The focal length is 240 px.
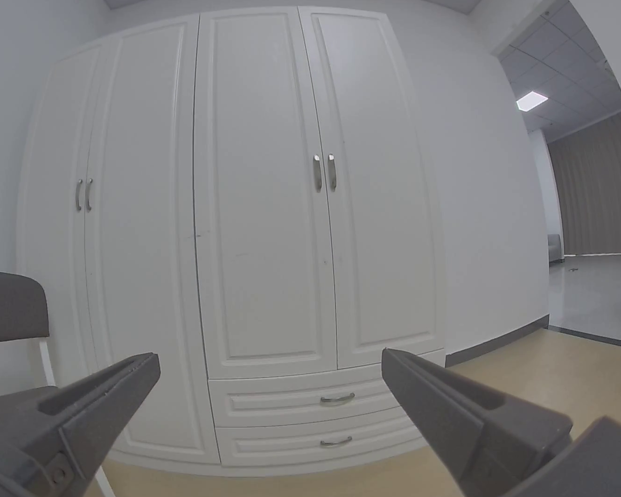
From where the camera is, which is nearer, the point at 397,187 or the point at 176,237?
the point at 176,237

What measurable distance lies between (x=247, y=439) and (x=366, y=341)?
20.00 inches

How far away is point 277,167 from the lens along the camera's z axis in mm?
692

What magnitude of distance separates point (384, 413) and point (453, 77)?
2.164 metres

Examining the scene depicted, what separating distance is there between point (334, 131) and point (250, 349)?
71.9 cm

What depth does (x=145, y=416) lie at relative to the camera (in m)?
0.604

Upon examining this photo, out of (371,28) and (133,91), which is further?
(371,28)

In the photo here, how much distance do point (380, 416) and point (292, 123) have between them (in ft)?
3.330

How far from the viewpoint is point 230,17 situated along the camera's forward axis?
0.665 m

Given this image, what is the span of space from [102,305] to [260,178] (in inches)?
25.82

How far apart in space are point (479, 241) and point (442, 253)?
988 mm

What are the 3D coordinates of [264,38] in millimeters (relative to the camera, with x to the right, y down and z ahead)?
(-135, -763, 689)

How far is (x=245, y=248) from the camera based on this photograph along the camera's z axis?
0.673 meters

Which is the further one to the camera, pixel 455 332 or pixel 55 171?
pixel 455 332

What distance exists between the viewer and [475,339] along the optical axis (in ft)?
4.851

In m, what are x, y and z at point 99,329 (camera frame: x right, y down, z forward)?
(-0.671, 0.281, 0.579)

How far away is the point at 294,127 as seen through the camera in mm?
703

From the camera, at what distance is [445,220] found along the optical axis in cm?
142.3

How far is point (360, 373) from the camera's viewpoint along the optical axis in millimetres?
735

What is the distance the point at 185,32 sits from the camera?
63.2 cm

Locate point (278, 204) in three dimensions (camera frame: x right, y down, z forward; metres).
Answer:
(-0.092, -0.128, 0.692)
